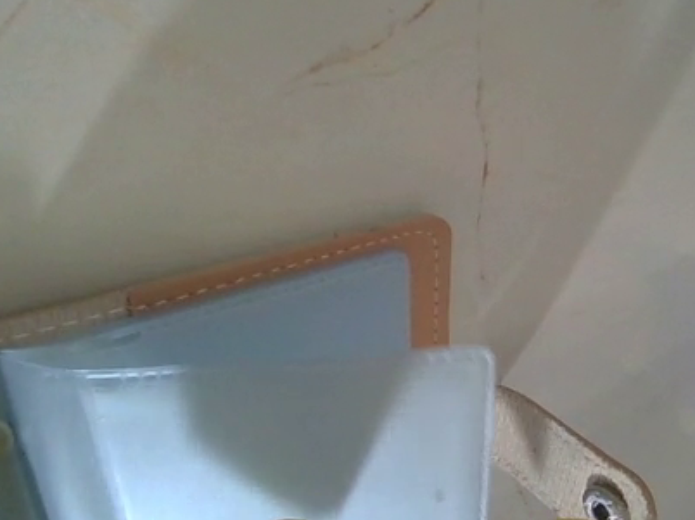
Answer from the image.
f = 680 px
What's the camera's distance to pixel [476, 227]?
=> It's roughly 13.6cm from the lens.
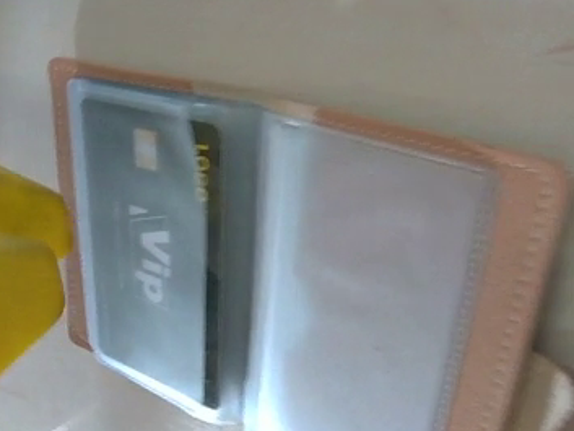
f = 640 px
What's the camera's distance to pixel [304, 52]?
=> It's roughly 15.5cm from the lens.
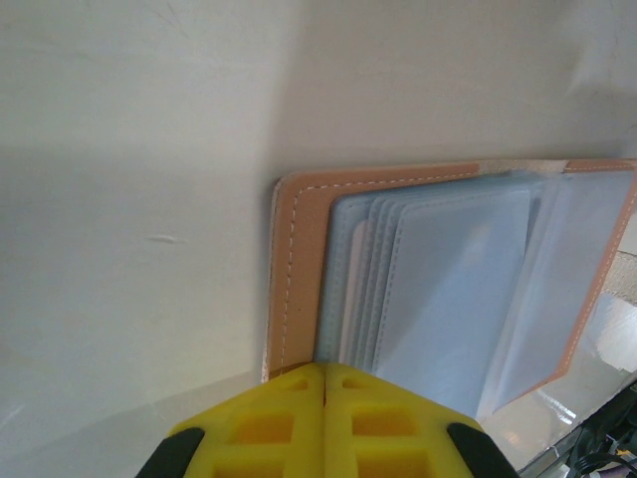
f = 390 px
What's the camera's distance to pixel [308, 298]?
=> It's roughly 8.4cm from the lens.
